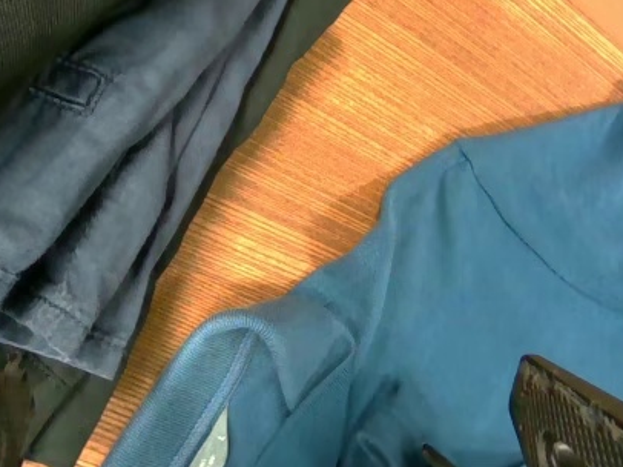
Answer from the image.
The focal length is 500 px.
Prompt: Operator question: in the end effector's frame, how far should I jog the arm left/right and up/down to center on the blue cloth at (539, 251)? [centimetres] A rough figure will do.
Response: right: 17; down: 9

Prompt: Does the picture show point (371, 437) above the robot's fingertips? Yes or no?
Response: No

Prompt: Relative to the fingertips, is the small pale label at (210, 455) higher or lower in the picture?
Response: Lower

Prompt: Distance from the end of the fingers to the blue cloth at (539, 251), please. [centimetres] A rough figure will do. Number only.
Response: 27

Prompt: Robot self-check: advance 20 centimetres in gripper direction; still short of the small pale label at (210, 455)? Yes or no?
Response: No

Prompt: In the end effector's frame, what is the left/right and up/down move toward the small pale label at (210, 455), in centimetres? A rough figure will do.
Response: left: 3; down: 14

